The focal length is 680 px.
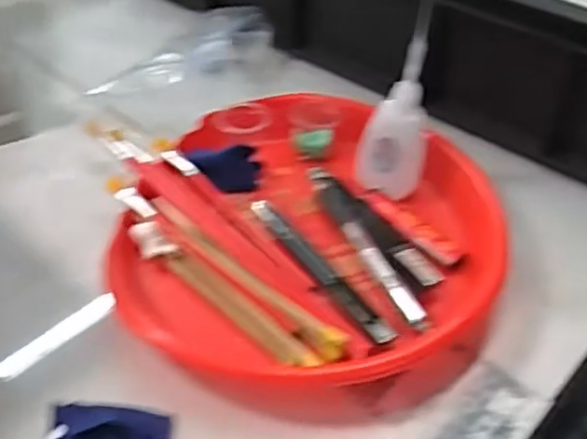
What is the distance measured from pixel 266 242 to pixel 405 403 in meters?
0.135

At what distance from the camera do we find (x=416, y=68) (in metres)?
0.437

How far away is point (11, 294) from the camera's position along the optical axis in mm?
409

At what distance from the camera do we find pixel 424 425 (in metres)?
0.361

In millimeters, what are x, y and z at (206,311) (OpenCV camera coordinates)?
(-52, 55, 401)

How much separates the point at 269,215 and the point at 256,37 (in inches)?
8.59

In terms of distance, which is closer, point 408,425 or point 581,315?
point 408,425

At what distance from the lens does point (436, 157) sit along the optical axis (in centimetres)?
47.9

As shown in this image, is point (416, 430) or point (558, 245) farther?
point (558, 245)

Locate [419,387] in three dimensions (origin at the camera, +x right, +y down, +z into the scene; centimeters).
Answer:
(6.9, 9.3, 37.6)

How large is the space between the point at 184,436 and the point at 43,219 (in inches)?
7.65

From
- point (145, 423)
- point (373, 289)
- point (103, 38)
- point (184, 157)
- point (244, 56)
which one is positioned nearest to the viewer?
point (145, 423)

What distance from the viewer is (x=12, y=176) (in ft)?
1.597

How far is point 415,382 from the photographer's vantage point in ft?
1.237

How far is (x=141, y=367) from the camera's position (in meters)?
0.371

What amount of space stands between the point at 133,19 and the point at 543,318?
0.512 metres

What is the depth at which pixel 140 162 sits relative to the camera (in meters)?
0.479

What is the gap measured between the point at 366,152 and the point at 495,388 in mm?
181

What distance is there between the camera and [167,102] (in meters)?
0.572

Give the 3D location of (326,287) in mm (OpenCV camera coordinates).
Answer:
(20, 41, 409)

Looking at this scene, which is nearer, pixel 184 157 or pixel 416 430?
pixel 416 430

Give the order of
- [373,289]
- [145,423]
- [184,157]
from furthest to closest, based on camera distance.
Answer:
[184,157] → [373,289] → [145,423]

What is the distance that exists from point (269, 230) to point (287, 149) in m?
0.087
